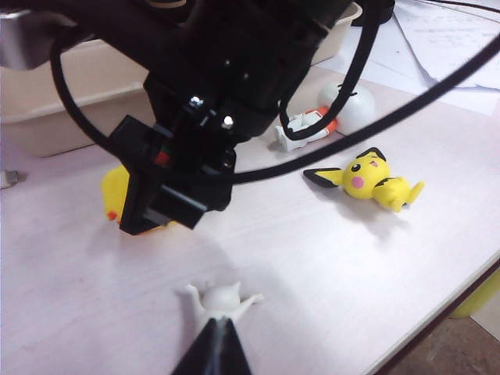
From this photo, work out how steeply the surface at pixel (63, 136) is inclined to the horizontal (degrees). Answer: 73°
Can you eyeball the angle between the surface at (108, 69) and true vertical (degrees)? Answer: 5°
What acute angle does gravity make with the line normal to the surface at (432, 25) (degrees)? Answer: 0°
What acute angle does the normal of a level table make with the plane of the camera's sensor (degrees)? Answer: 45°
